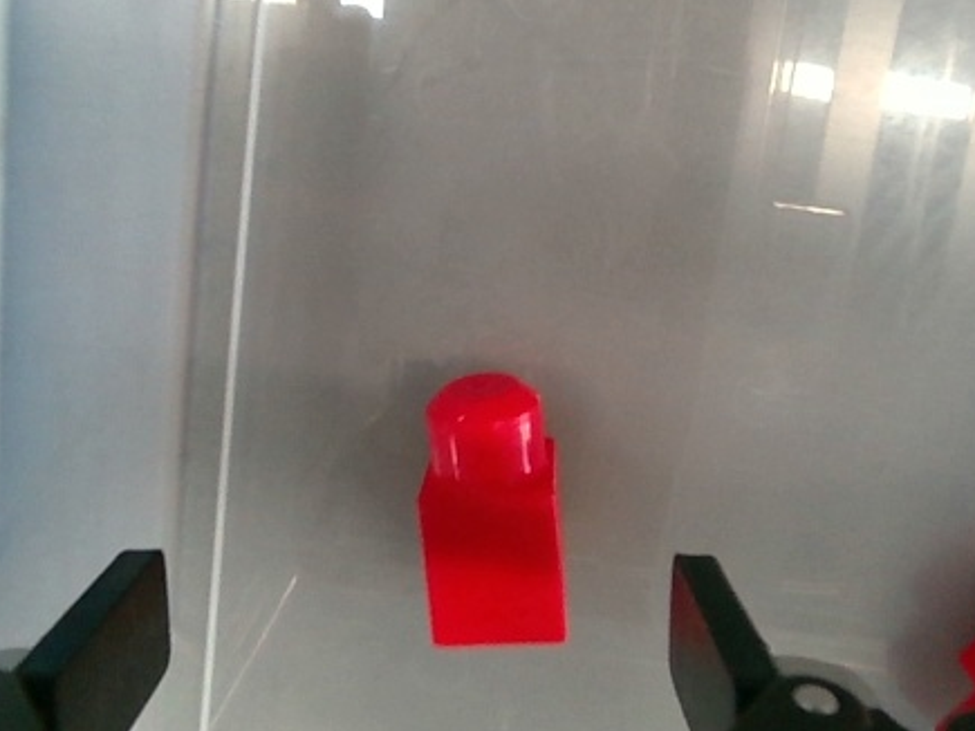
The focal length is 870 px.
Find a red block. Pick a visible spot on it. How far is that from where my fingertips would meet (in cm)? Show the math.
Where the fingertips would meet: pixel (418, 607), depth: about 16.4 cm
Red block: pixel (489, 510), depth: about 19.3 cm
Ahead = object depth - fingertip depth = 19.3 - 16.4 = 2.9 cm
Right of the fingertips: about 1.4 cm
Down from the fingertips: about -1.1 cm
Total distance = sqrt(ahead^2 + right^2 + down^2) = sqrt(2.9^2 + 1.4^2 + (-1.1)^2) = 3.4 cm
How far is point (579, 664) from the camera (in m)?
0.24
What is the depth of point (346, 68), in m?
0.21
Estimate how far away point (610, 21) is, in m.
0.20
